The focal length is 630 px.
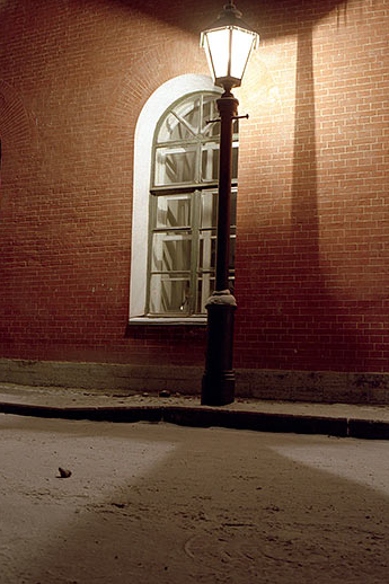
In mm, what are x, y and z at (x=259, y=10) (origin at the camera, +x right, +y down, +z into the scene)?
(768, -3302, 7492)

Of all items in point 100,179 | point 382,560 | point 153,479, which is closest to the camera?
point 382,560

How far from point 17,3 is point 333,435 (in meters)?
7.65

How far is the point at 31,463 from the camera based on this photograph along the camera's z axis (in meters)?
3.72

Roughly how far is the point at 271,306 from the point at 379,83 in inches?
105

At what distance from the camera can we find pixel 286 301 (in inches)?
279

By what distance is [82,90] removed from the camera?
8559 mm

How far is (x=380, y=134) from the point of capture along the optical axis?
6805 mm

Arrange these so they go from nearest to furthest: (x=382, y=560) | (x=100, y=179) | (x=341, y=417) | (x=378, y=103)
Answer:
1. (x=382, y=560)
2. (x=341, y=417)
3. (x=378, y=103)
4. (x=100, y=179)

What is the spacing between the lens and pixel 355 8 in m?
7.03

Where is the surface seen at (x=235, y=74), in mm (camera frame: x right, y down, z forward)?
(412, -2199, 6461)

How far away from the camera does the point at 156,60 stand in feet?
26.5

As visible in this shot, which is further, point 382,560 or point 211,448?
point 211,448

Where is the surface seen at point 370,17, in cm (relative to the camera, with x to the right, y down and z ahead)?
(192, -299, 695)

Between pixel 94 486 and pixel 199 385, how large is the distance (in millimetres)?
4225

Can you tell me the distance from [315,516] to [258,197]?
5.06 metres

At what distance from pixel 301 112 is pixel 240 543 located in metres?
5.78

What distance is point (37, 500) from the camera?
9.35 ft

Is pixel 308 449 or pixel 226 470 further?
pixel 308 449

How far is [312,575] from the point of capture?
78.1 inches

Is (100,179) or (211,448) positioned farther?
(100,179)

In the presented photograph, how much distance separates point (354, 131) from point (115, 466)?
4.79m

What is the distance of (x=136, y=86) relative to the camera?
26.9 feet
